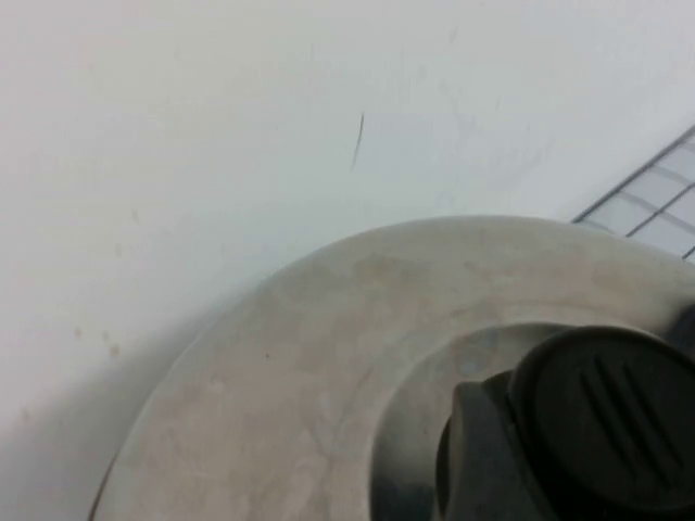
- How far are the surface at (194, 231) and the black knob at (592, 418) from each other? (Unit: centimetres)
- roughly 21.7 centimetres
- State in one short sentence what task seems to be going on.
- The gripper seems to be handling a round metal lid by its knob.
- Compare the surface at (194, 231) with the surface at (481, 409): which one is closer to the camera?
- the surface at (481, 409)
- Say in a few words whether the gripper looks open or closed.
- Unclear; the jaws aren't fully visible.
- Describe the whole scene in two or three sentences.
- A round, dull silver metal lid with a black knob fills the lower right of the view. It is in front of a white surface with a few small marks and stains. Part of a thin wire grid shows at the right edge.
- Depth of the surface at (513, 23) from the viewer? (Unit: centimetres)
- roughly 34.2 centimetres
- From where this photo was taken, how far away is the black knob at (592, 418)? (Unit: centimetres)
- roughly 10.4 centimetres
